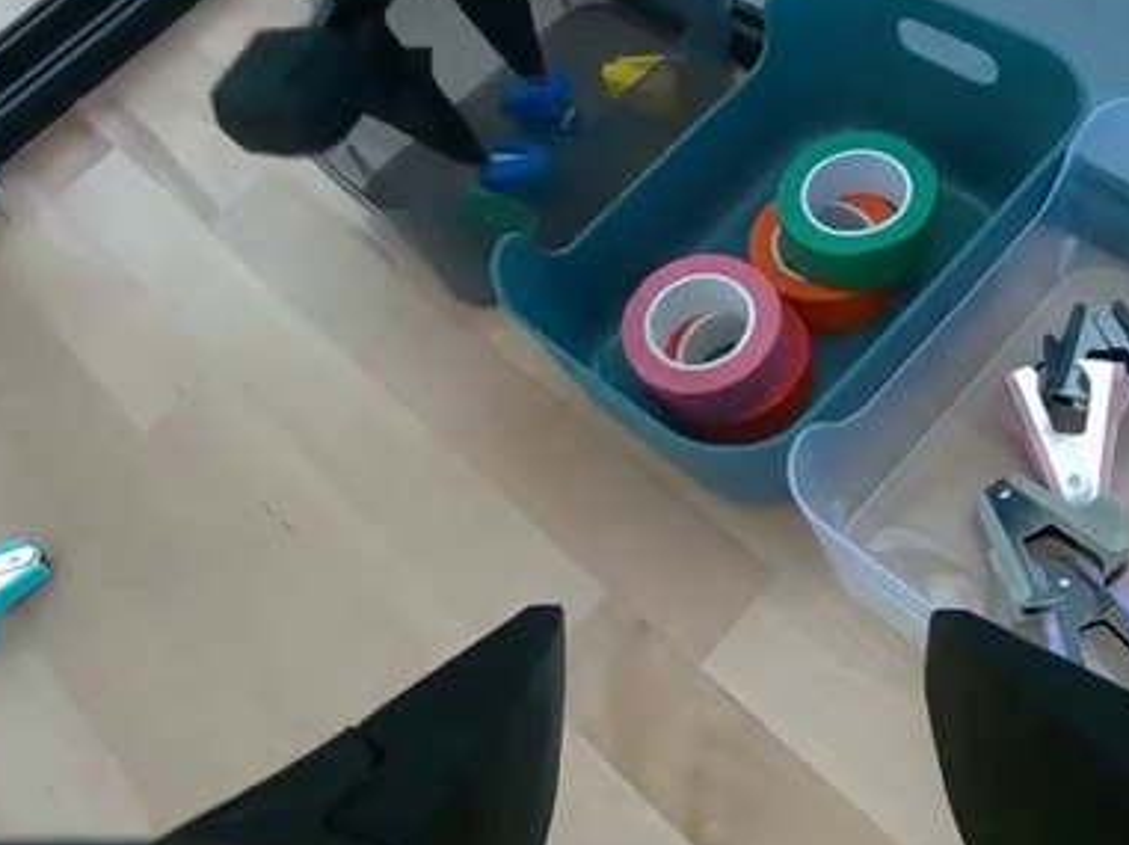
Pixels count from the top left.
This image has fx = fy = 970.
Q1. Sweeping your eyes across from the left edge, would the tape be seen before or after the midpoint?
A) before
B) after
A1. B

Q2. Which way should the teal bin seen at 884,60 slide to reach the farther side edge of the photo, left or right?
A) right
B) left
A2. B

